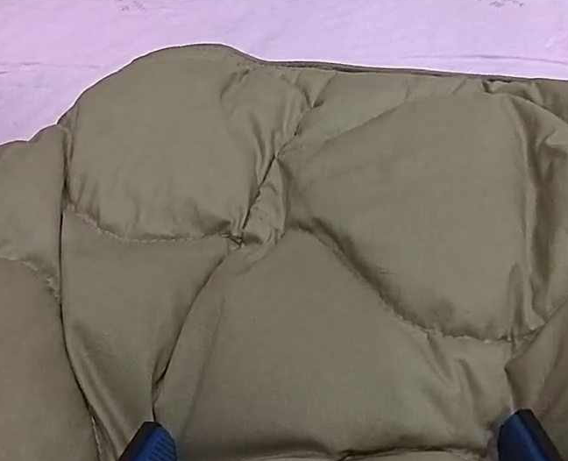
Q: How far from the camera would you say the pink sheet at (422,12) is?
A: 16.3 in
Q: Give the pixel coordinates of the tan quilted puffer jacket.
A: (379,258)
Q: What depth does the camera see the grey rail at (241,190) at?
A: not in view
